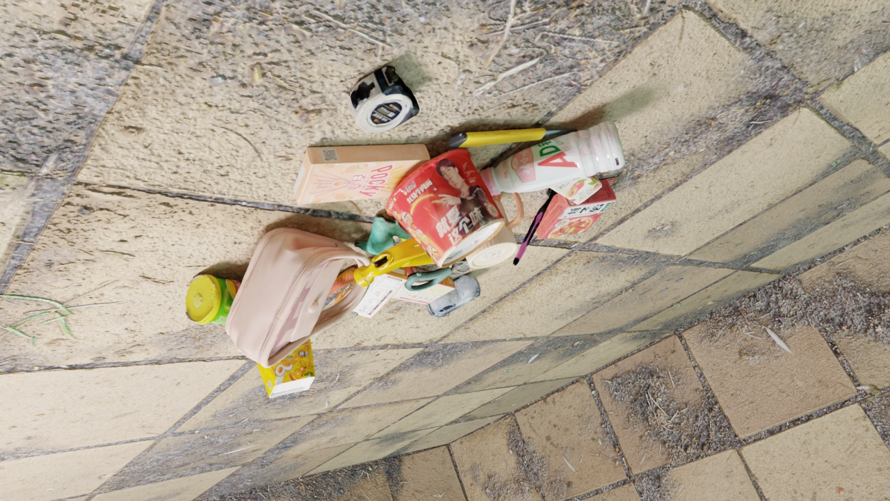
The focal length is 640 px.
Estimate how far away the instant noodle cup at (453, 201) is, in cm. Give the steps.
Edges: (390, 215), (475, 166)
True size: about 13.0 cm
Size in the image = sqrt((475 - 390)^2 + (215 - 166)^2) = 98 px
Distance from the camera = focal length * true size / size in the image = 640 * 13.0 / 98 = 84.9 cm
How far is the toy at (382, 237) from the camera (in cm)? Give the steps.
Edges: (395, 220), (369, 254)
True size: about 6.3 cm
Size in the image = sqrt((395 - 369)^2 + (254 - 220)^2) = 43 px
Distance from the camera = focal length * true size / size in the image = 640 * 6.3 / 43 = 93.8 cm
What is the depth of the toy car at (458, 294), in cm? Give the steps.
Edges: (427, 310), (478, 281)
True size: about 11.8 cm
Size in the image = sqrt((478 - 427)^2 + (310 - 281)^2) = 59 px
Distance from the camera = focal length * true size / size in the image = 640 * 11.8 / 59 = 128.0 cm
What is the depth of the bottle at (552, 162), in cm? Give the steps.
Edges: (485, 183), (621, 143)
True size: about 19.9 cm
Size in the image = sqrt((621 - 485)^2 + (183 - 143)^2) = 142 px
Distance from the camera = focal length * true size / size in the image = 640 * 19.9 / 142 = 89.7 cm
